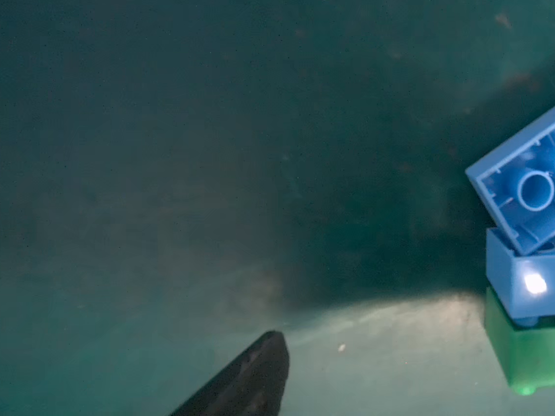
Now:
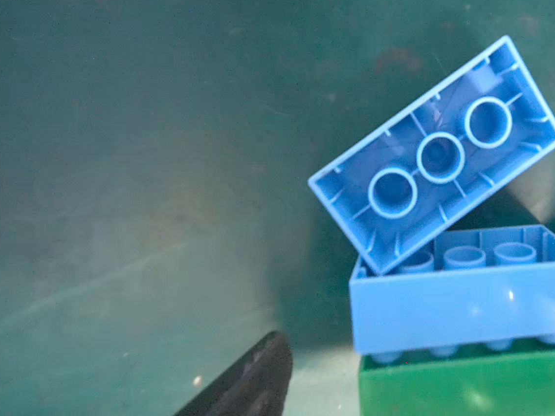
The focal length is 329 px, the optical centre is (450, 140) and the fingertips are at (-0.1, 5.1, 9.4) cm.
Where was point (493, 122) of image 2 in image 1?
out of view
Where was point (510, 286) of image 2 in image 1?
out of view
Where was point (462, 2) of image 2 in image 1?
out of view
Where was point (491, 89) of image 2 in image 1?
out of view
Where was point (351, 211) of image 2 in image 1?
[499, 204]
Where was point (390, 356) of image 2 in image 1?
[531, 320]
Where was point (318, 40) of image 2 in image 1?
[461, 65]
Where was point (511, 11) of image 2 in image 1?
out of view
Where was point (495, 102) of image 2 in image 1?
out of view
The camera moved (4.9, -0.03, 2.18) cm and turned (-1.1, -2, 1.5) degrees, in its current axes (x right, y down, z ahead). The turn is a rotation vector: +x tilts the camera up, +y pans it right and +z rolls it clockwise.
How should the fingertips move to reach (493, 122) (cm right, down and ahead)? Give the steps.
Same point in image 1: out of view, so can't triangulate
Depth ≈ 9.4 cm
Right of the camera = (x − centre x) × depth ÷ focal length = (493 − 450) × 9.4 ÷ 329 = 1.2 cm
Down from the camera = (y − centre y) × depth ÷ focal length = (122 − 140) × 9.4 ÷ 329 = -0.5 cm
From the fingertips = (right, down, depth) − fingertips = (1.2, -0.5, 9.4) − (-0.1, 5.1, 9.4) = (1.3, -5.6, 0.0) cm
Between the fingers? no
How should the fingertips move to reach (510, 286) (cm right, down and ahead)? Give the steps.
Same point in image 1: out of view, so can't triangulate
Depth ≈ 8.6 cm
Right of the camera ≈ 1.6 cm
Down from the camera ≈ 3.5 cm
From the fingertips = (right, down, depth) − fingertips = (1.6, 3.5, 8.6) − (-0.1, 5.1, 9.4) = (1.7, -1.6, -0.8) cm
Between the fingers? maybe
